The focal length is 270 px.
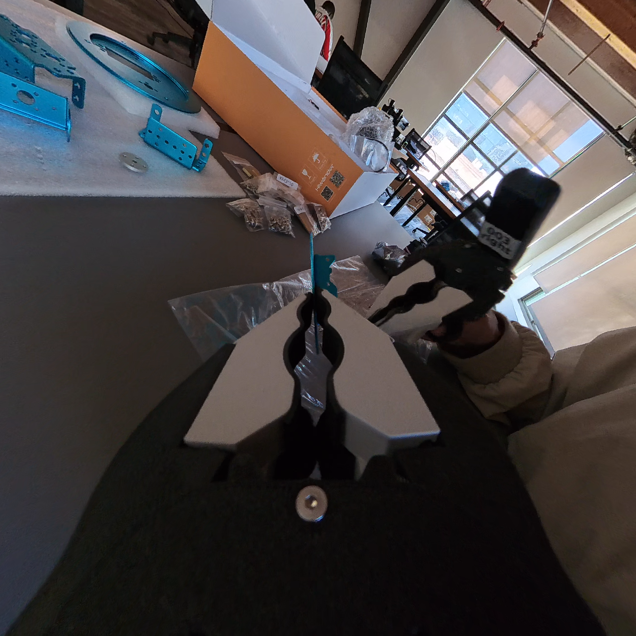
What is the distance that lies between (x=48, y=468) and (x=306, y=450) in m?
0.120

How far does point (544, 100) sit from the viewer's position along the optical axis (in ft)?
14.757

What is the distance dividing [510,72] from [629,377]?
6.734m

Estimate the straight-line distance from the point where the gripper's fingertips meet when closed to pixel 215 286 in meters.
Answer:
0.097

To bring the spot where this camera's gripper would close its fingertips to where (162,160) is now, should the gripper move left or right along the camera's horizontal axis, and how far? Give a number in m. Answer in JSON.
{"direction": "left", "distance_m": 0.146}

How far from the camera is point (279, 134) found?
1.255ft

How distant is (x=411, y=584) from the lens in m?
0.041

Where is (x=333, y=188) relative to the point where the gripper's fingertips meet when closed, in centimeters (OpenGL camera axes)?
(2.2, 17.2, -23.3)

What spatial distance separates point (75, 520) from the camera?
3.90 inches

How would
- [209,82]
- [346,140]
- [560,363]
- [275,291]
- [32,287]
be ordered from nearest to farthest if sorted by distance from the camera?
[32,287] < [275,291] < [560,363] < [209,82] < [346,140]

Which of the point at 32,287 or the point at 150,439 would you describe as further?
the point at 32,287

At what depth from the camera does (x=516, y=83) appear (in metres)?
4.580

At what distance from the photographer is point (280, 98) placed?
0.362 m

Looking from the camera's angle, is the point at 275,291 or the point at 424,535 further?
the point at 275,291

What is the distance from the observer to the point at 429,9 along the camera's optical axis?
4.693 metres

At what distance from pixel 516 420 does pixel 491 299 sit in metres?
0.221

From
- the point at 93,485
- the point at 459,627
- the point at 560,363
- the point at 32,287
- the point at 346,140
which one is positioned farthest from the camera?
the point at 346,140

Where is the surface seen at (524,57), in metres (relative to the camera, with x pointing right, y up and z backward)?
(3.412, 4.303, -4.401)

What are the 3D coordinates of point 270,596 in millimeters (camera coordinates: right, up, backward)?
(-7, -41, -40)

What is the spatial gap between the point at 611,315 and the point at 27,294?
12.657 ft

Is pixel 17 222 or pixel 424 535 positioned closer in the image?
pixel 424 535

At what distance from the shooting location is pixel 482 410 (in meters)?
0.345

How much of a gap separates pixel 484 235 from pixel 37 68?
42.1cm

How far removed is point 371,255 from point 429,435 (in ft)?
1.336

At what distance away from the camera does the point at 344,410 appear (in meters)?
0.071

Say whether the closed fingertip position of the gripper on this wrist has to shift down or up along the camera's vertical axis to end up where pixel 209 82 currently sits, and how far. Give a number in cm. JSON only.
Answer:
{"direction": "up", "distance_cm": 32.9}

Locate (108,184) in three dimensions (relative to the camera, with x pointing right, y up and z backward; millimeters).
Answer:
(-154, 98, -196)
